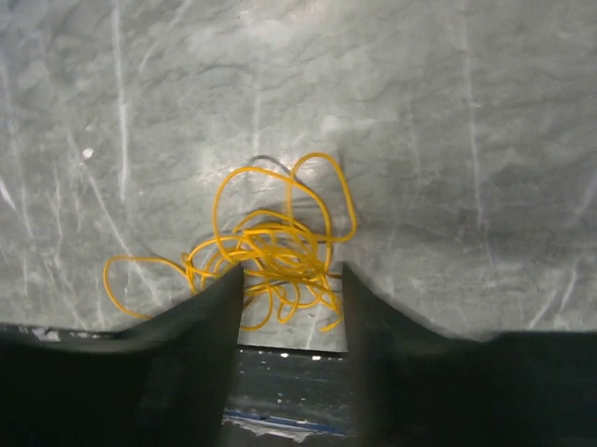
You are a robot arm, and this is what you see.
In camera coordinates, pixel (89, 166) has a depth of 8.3 inches.
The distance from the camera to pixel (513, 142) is 5.6 inches.
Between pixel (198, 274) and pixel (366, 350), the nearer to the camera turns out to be pixel (366, 350).
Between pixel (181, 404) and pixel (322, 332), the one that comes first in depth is pixel (181, 404).
